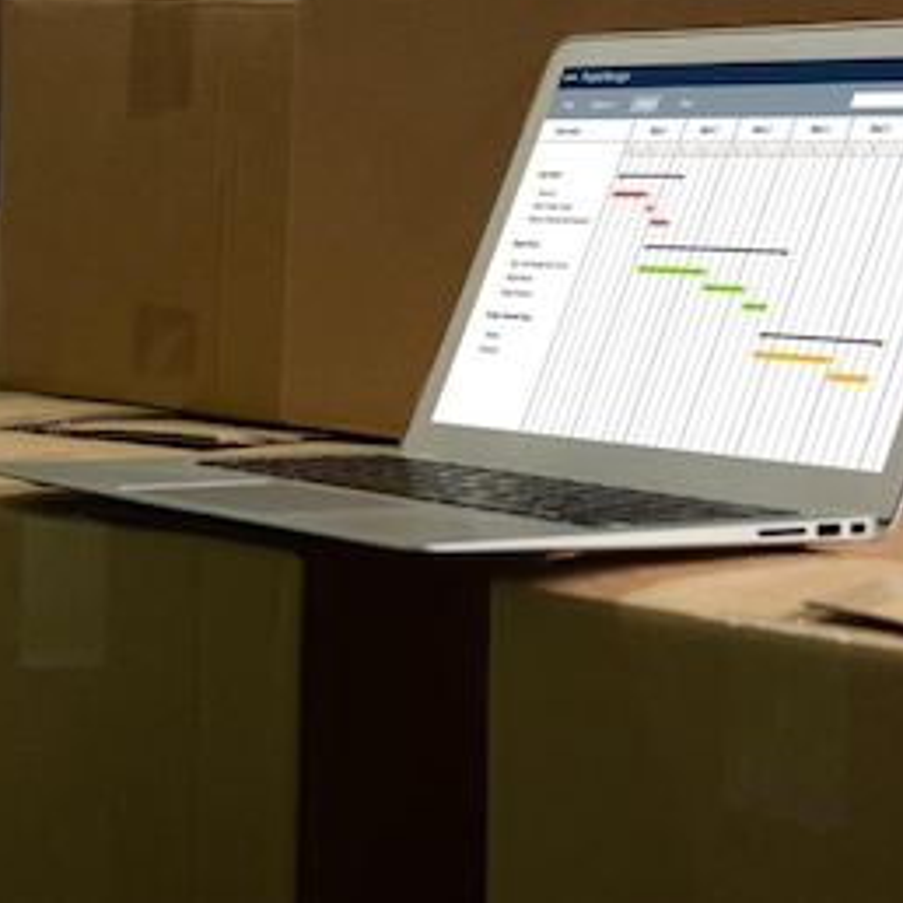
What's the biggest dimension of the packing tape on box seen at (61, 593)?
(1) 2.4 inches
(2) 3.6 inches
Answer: 1
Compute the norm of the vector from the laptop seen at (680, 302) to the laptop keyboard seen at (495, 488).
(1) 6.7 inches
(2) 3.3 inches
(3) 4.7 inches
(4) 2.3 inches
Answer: 3
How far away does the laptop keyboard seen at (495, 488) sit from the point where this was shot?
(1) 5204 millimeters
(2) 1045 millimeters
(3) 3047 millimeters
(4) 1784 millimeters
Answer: 4
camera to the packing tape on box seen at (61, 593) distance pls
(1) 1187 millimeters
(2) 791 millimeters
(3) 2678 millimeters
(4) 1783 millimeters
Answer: 4
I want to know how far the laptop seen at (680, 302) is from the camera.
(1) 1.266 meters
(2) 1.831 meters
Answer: 2
